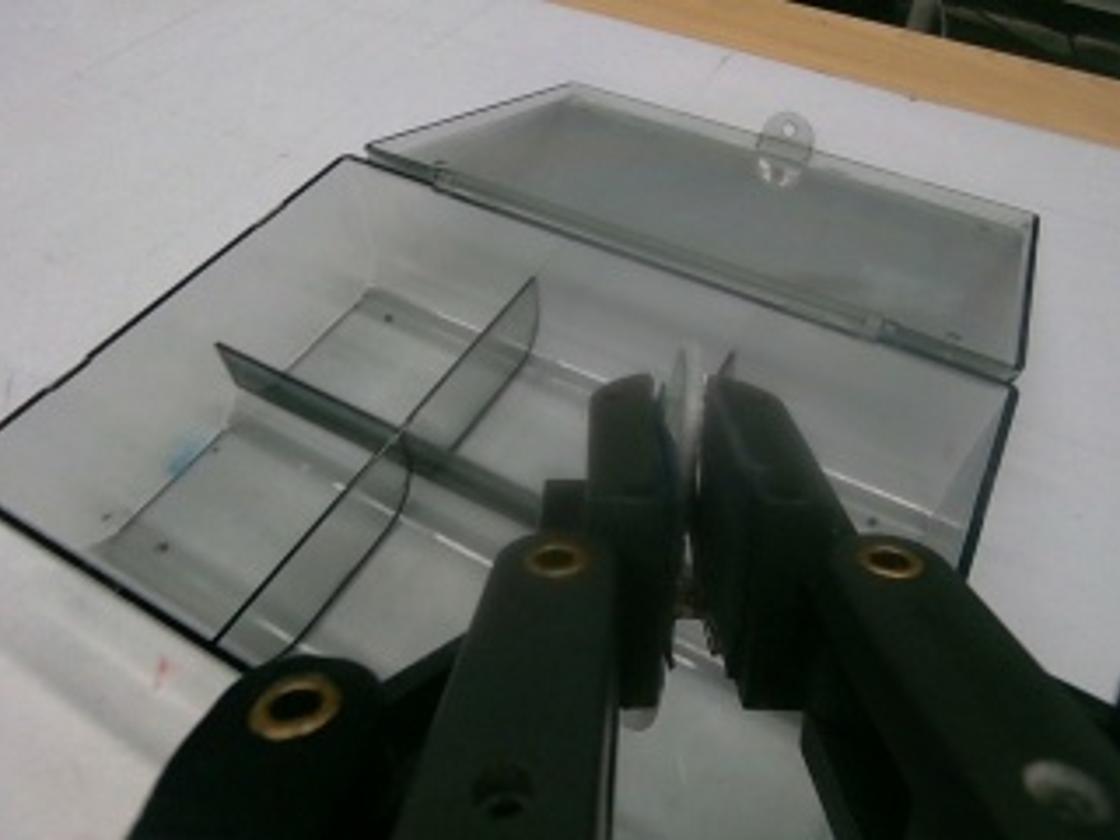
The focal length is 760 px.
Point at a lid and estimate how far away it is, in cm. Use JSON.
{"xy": [883, 253], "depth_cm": 25.1}
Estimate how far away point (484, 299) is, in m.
0.23
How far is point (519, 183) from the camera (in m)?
0.27
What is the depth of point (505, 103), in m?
0.30
